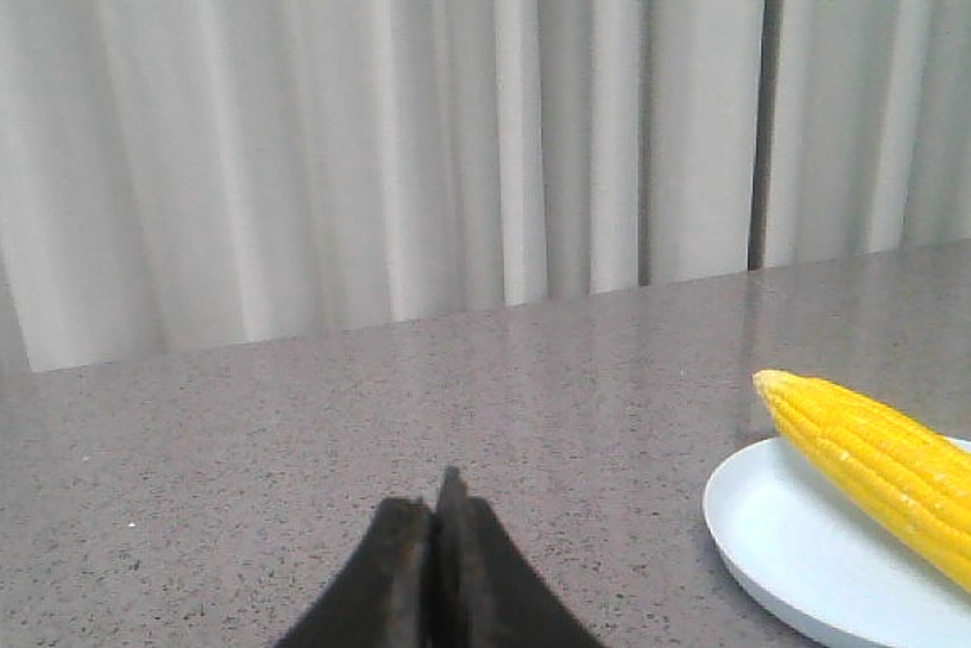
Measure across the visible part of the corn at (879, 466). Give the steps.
Physical size ≈ 4.8 cm
Edge pixels: (854, 500), (915, 421)
Size in the image = sqrt((915 - 854)^2 + (500 - 421)^2) = 100 px
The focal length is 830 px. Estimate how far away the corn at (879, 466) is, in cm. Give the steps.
Distance from the camera = focal length * physical size / size in the image = 830 * 4.8 / 100 = 39.8 cm
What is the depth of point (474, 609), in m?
0.09
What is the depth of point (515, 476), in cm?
48.3
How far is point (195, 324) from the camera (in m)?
0.74
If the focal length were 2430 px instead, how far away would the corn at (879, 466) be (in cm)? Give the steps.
Distance from the camera = focal length * physical size / size in the image = 2430 * 4.8 / 100 = 116.6 cm
